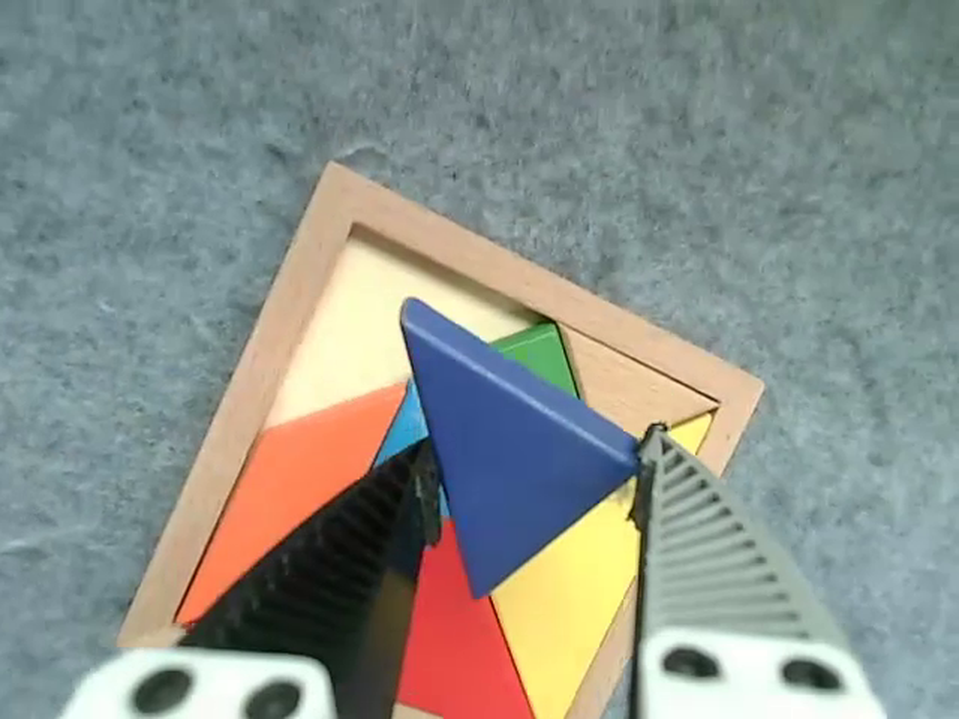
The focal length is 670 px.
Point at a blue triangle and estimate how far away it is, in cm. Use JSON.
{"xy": [495, 408], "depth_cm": 12.3}
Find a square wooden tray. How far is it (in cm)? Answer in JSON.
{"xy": [675, 378], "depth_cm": 17.1}
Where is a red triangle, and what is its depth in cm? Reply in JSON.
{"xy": [460, 674], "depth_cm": 17.0}
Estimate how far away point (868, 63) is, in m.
0.177
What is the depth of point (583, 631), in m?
0.175
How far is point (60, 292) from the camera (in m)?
0.151
